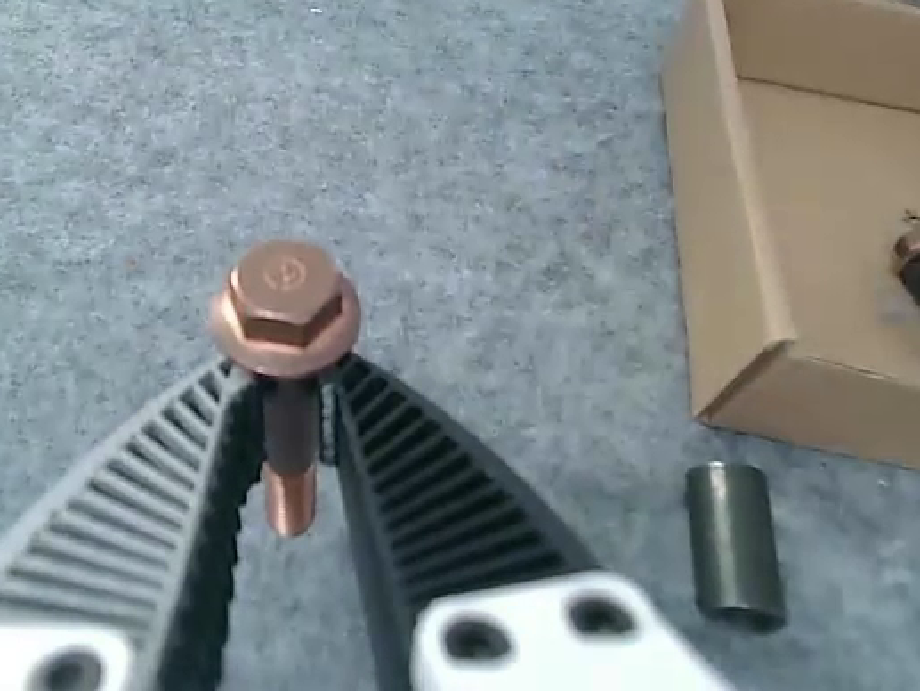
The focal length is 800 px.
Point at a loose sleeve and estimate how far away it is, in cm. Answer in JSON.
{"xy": [734, 542], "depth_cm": 19.0}
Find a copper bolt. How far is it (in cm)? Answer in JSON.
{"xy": [285, 307], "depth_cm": 11.0}
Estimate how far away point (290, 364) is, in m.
0.115
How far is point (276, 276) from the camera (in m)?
0.113
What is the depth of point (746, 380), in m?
0.203
